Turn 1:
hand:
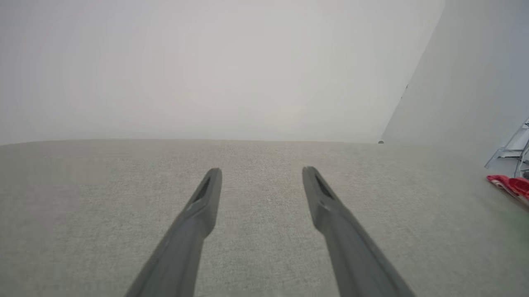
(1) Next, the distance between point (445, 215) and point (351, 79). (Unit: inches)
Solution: Somewhere around 17.3 in.
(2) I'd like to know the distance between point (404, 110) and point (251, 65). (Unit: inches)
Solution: It's about 22.4 in.
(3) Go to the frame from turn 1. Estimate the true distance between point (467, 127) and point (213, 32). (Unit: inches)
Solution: approx 28.2 in
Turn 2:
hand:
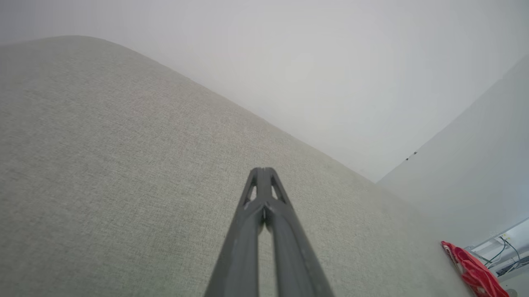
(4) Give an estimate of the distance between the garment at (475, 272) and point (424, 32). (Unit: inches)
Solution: Roughly 24.0 in in a straight line.
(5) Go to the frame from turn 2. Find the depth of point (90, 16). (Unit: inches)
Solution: Maybe 20.3 in.
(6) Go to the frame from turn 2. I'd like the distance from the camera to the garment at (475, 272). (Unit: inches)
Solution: I'd estimate 16.0 in.
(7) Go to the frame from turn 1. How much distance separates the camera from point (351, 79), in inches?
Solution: The depth is 23.9 in.
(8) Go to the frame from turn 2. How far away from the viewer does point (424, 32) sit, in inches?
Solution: Looks like 21.7 in.
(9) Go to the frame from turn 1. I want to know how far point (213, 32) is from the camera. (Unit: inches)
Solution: 17.5 in.
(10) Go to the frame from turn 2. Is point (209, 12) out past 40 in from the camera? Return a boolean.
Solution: False
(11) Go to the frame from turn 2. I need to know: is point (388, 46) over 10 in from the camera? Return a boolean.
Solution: True
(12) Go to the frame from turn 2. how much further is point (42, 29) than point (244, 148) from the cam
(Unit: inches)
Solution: Just about 7.5 in.
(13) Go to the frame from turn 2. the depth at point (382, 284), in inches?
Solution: Its depth is about 10.6 in.
